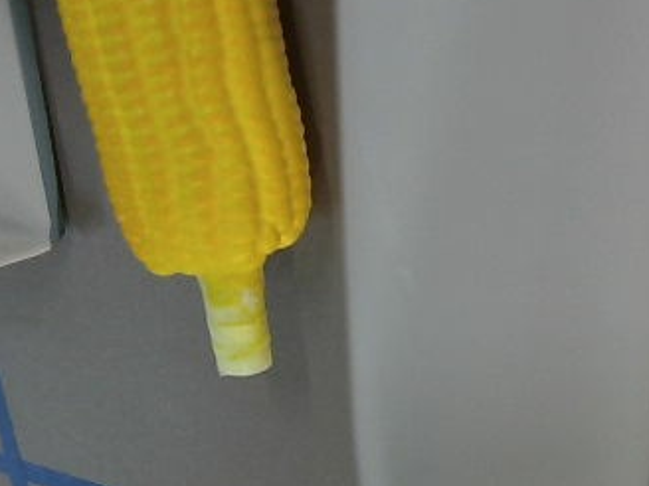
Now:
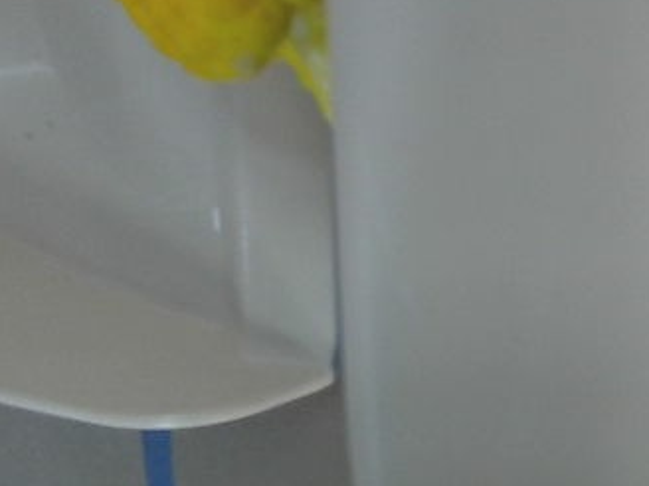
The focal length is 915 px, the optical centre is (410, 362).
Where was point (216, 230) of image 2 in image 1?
out of view
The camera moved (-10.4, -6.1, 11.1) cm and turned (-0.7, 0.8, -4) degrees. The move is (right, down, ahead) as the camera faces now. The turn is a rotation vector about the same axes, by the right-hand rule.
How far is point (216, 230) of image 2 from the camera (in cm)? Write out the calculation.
In image 1: out of view, so can't triangulate
Depth ~ 18.8 cm
